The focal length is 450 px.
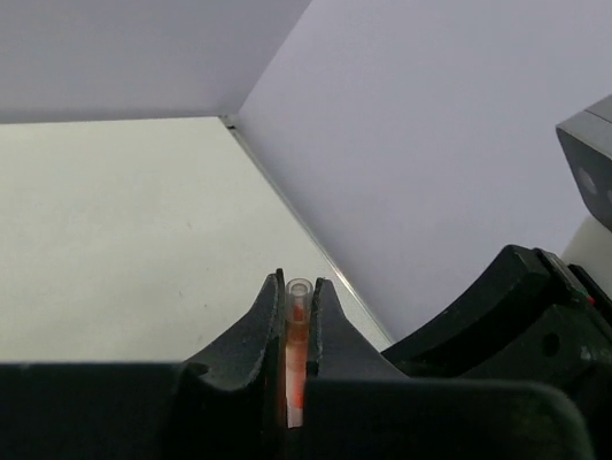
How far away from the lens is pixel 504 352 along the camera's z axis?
139 mm

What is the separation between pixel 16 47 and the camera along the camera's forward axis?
1.699ft

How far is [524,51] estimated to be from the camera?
59.9 centimetres

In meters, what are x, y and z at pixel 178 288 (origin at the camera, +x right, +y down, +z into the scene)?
(-0.163, 0.074, 0.582)

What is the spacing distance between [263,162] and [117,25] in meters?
0.380

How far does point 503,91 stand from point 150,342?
1.870 ft

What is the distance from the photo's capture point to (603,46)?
1.795 feet

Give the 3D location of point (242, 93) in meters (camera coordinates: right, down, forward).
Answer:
(-0.121, -0.261, 0.870)

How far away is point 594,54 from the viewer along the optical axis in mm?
554

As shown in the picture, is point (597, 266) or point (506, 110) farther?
point (506, 110)

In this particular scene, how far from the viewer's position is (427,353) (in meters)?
0.163

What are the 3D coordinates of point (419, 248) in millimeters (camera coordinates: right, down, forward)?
(192, 32, 753)

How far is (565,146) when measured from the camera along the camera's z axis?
14.2cm

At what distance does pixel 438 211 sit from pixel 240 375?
2.252 ft

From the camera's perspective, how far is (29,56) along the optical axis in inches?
21.09

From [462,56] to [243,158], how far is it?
16.03 inches

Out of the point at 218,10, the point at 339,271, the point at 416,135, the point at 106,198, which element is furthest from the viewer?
the point at 339,271

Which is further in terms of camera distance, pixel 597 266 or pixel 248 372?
pixel 597 266

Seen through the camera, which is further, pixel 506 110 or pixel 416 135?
pixel 416 135

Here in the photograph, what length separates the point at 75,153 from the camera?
0.613 metres

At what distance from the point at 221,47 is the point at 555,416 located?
77.2 cm

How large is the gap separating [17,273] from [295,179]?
504mm

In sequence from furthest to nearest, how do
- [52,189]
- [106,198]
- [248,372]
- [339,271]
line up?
[339,271]
[106,198]
[52,189]
[248,372]
